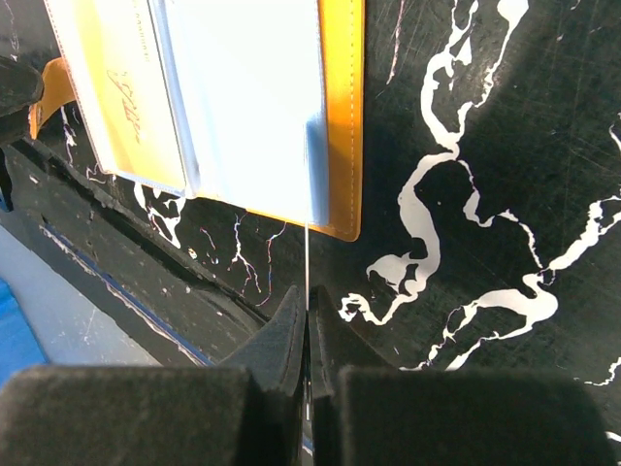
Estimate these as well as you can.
[request] Could you estimate how far the spot at (327, 217) is from the camera?
a. 37 millimetres b. 79 millimetres c. 170 millimetres
[reply] c
[request] Could you estimate how far the spot at (359, 230) is from the camera?
a. 167 millimetres b. 319 millimetres
[reply] a
[request] Could you estimate how far the spot at (283, 63) is from the camera?
a. 140 millimetres b. 298 millimetres
[reply] a
[request] Could you estimate how far the spot at (13, 247) is from the camera?
a. 214 millimetres b. 441 millimetres
[reply] b
[request] Could you estimate how far the spot at (237, 61) is from the camera?
a. 82 millimetres b. 149 millimetres
[reply] b
